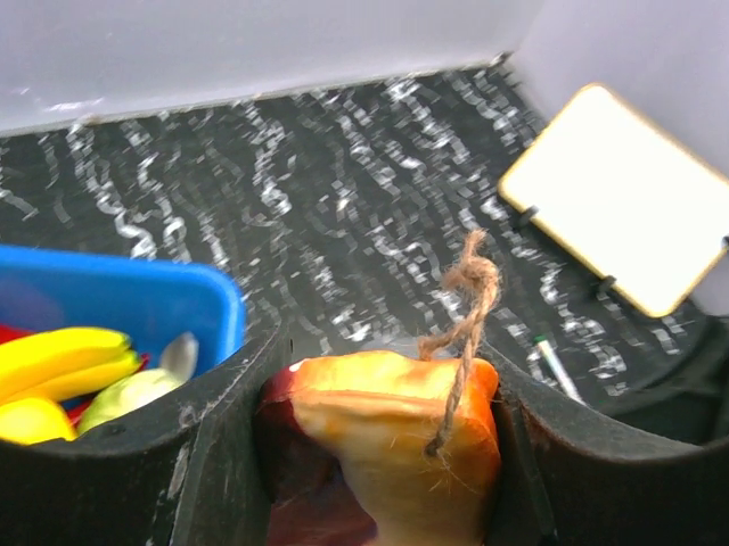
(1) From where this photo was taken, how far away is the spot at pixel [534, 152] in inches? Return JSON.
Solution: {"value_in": 27.9}
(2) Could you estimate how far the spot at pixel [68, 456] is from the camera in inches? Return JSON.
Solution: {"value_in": 1.8}
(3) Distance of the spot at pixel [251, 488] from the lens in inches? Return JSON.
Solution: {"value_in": 4.1}
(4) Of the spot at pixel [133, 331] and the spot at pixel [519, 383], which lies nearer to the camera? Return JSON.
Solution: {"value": "spot at pixel [519, 383]"}
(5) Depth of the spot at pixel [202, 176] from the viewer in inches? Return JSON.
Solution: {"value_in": 24.4}
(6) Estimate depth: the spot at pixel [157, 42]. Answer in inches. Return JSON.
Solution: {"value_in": 23.8}
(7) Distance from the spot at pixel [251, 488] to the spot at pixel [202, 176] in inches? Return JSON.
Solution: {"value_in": 22.4}
